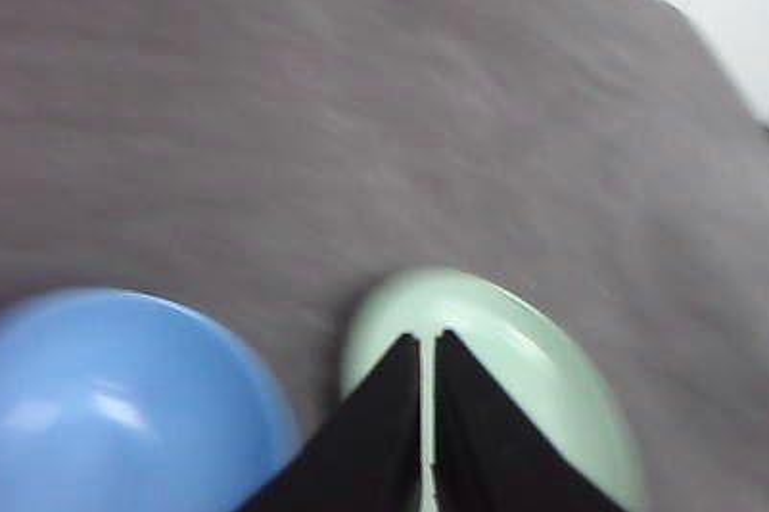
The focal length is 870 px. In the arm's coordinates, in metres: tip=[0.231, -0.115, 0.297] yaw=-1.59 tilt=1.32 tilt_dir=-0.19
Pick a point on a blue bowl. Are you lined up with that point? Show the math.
Blue bowl: pixel (98, 445)
Spot straight below the gripper: below the image
Offset right in the image ≈ 0.002 m
Offset up in the image ≈ 0.139 m
Image right, in the arm's axes = (cos(yaw), sin(yaw)) = (cos(-1.59), sin(-1.59)) = (-0.019, -1.000)
Image up, in the arm's axes = (-sin(yaw), cos(yaw)) = (1.000, -0.019)
Move = offset right × image right + offset up × image up = 0.002 × (-0.019, -1.000) + 0.139 × (1.000, -0.019) = (0.139, -0.005) m
Goal = tip + move = (0.231, -0.115) + (0.139, -0.005) = (0.370, -0.120) m
Distance to move = √(0.139² + (-0.005)²) = 0.139 m
Lined up (within 0.02 m)? 0.139 ≥ 0.02, so no
